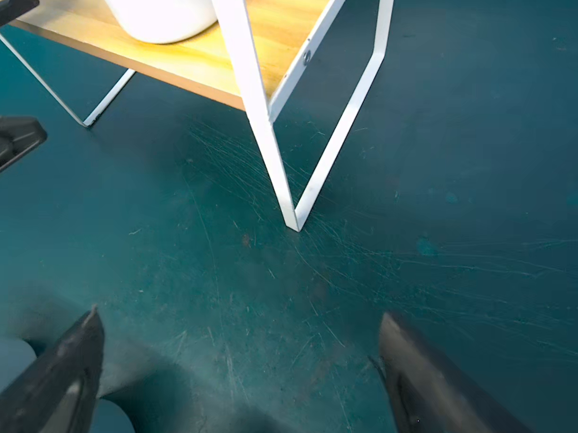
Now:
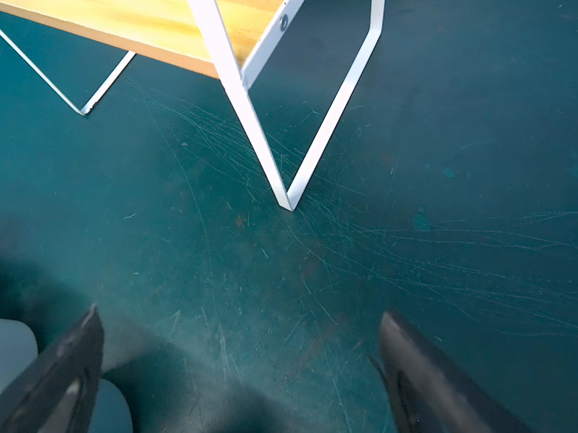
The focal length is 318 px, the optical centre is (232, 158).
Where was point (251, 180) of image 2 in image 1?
[257, 199]
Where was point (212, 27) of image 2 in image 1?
[247, 67]
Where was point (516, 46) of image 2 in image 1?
[514, 76]
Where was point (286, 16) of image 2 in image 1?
[309, 52]
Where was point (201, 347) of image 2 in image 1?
[208, 368]
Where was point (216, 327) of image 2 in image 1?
[223, 347]
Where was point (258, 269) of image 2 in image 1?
[265, 289]
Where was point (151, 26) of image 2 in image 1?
[173, 54]
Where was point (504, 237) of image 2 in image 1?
[505, 263]
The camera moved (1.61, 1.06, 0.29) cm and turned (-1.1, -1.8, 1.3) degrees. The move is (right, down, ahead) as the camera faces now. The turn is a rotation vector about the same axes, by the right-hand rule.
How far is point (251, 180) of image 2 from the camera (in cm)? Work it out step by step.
Same point in image 1: (257, 199)
Lens distortion: small
With the camera's turn undone = (257, 199) rotated by (1.1, 1.8, -1.3) degrees = (268, 192)
Shift in x = 268 - 251 = 17 px
Pixels from centre = 268 - 232 = 36 px
Depth = (focal length · move right - pixels from centre · move ahead) / shift = (318 · 1.61 - 36 · 0.29) / 17 = (511.98 - 10.44) / 17 = 501.54 / 17 = 29.5 cm
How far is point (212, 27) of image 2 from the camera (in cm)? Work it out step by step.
Same point in image 1: (247, 67)
Lens distortion: small, but non-square pixels can throw off triangulation
Depth ≈ 11.6 cm
